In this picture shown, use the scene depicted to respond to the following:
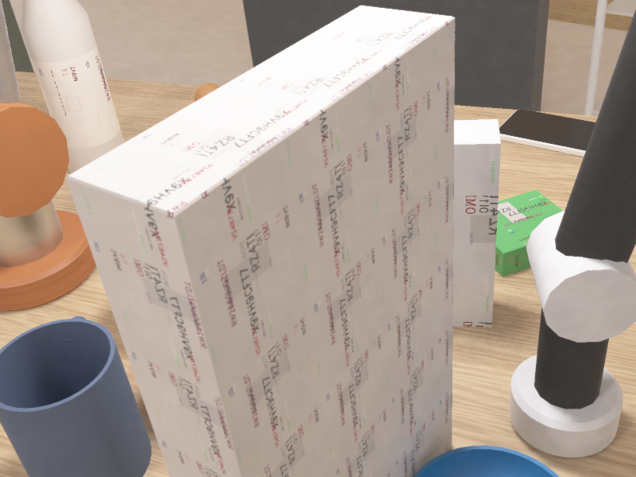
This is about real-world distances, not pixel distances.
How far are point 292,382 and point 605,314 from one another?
0.716 ft

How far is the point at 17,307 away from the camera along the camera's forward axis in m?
0.69

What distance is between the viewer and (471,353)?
59.5cm

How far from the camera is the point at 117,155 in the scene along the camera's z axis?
0.26 meters

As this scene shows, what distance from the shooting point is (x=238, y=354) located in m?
0.27

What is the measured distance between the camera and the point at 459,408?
21.63 inches

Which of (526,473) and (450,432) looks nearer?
(526,473)

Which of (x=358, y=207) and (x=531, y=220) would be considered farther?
(x=531, y=220)

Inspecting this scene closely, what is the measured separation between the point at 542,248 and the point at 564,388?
10.1cm

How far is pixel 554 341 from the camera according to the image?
469 millimetres

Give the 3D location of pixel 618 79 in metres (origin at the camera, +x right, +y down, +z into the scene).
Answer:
(0.155, -0.082, 0.376)

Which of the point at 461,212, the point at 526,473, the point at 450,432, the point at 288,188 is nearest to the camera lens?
the point at 288,188

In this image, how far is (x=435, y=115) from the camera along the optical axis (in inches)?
13.99

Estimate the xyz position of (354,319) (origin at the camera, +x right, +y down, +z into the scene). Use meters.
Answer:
(0.017, 0.038, 0.344)

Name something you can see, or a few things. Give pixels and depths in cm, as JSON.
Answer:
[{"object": "mug", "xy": [80, 420], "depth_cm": 46.3}, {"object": "box", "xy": [292, 257], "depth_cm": 28.6}]

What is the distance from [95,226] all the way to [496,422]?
0.37 meters

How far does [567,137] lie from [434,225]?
526 millimetres

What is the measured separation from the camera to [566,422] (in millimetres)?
486
